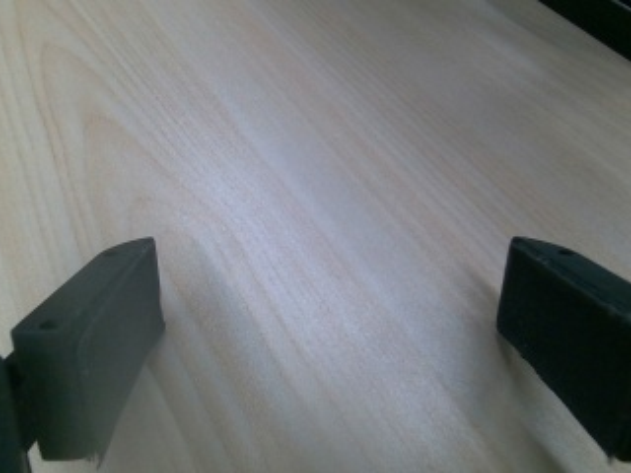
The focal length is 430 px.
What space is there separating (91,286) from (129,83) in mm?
97

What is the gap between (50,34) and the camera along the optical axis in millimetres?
151

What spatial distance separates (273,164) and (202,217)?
0.026 meters

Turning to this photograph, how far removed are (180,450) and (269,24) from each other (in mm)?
140

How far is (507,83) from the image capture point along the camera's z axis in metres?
0.143

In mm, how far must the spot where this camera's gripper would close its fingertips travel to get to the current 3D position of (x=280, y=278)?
13

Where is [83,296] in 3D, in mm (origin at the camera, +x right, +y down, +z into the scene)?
(-36, 9, 64)

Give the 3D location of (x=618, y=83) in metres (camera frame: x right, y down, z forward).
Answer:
(0.098, -0.050, 0.144)

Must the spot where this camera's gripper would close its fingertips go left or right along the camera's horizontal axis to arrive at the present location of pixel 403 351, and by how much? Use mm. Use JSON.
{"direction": "right", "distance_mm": 18}

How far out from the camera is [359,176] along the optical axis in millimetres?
124

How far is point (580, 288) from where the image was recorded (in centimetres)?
7.0

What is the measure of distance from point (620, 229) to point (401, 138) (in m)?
0.063

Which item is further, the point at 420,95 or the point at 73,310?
the point at 420,95

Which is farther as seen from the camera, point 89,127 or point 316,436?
point 89,127

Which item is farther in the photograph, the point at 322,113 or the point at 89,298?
the point at 322,113

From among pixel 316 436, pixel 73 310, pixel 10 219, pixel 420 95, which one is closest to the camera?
pixel 73 310

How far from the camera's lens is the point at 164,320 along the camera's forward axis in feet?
0.333

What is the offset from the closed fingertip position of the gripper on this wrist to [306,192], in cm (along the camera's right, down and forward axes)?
(-0.5, -1.9, 0.8)

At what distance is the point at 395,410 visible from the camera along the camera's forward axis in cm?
9.4

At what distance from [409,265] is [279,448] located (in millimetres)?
53

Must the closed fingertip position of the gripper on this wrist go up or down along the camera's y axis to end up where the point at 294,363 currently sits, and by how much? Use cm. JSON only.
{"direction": "down", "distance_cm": 2.3}

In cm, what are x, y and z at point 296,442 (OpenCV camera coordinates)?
(-0.4, 4.3, 9.0)

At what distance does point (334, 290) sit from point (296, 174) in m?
0.037

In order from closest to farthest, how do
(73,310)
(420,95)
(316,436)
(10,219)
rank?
1. (73,310)
2. (316,436)
3. (10,219)
4. (420,95)

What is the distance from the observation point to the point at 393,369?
98mm

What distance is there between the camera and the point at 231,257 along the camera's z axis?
110 millimetres

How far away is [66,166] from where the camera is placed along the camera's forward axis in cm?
12.2
